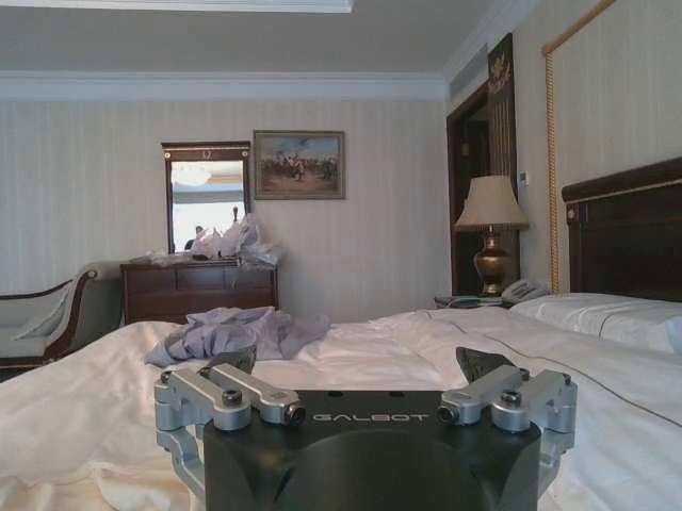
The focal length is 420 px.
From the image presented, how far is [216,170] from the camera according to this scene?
142.47 inches

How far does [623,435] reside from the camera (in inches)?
20.56

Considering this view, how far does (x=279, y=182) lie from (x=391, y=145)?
1.074 meters

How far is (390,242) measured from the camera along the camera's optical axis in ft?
12.498

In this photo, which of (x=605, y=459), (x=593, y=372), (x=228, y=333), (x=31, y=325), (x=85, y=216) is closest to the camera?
(x=605, y=459)

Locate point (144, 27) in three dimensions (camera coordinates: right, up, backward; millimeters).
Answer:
(-1335, 1610, -2869)

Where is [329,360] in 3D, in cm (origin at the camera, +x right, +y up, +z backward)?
(-1.9, -28.3, -115.9)

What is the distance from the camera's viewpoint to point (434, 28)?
9.926ft

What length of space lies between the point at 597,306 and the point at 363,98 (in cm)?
288.6

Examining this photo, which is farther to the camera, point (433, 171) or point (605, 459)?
point (433, 171)

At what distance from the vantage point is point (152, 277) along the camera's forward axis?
3.141m

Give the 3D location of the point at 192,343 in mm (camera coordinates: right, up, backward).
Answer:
(-400, -236, -1155)

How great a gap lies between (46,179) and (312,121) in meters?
2.346

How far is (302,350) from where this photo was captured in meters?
1.257

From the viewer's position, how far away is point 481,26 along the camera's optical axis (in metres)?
2.975

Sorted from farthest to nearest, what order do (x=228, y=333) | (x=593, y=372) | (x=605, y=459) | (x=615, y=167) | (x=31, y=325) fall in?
1. (x=31, y=325)
2. (x=615, y=167)
3. (x=228, y=333)
4. (x=593, y=372)
5. (x=605, y=459)

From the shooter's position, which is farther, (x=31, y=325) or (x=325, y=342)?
(x=31, y=325)

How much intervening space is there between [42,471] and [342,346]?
33.10 inches

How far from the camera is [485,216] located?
2417mm

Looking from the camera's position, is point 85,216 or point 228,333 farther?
point 85,216

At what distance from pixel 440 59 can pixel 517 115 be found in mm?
1204

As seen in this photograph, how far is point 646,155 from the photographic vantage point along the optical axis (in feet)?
5.433

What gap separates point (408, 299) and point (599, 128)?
2.217 metres
